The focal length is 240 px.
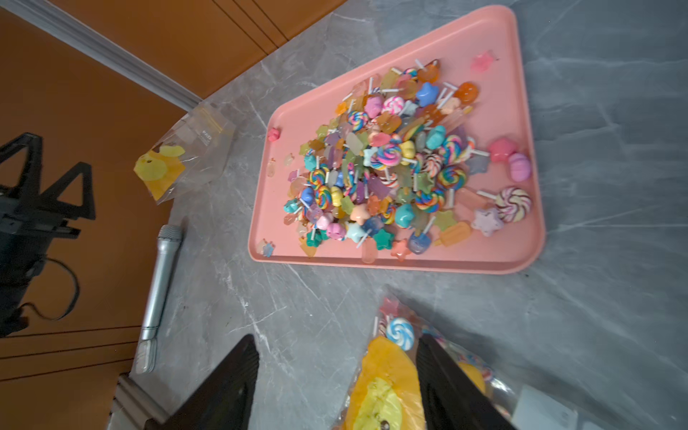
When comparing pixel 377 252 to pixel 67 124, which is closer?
pixel 377 252

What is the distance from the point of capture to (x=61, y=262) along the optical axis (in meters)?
0.531

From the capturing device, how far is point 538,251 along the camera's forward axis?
19.0 centimetres

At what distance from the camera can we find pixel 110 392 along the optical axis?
58.1 cm

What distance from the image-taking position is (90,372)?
0.556m

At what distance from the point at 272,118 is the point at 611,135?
17.59 inches

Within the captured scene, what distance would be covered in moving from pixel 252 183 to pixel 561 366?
465 mm

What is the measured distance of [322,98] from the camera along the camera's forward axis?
40.7 cm

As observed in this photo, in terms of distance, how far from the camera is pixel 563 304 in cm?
18.4

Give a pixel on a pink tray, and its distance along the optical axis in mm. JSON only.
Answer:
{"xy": [522, 242], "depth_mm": 203}

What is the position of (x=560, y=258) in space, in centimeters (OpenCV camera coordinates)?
(17.8, 3.6, 19.1)

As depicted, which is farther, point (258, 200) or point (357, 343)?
point (258, 200)

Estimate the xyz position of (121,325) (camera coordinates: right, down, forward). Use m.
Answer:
(-0.539, 0.273, 0.605)

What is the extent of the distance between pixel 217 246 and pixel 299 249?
0.228 metres

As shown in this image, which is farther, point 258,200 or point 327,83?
point 258,200

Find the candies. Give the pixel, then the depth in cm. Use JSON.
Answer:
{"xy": [391, 160], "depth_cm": 24.5}

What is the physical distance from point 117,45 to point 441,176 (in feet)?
2.765

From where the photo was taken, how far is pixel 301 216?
334mm

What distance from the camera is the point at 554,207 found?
20.1 cm
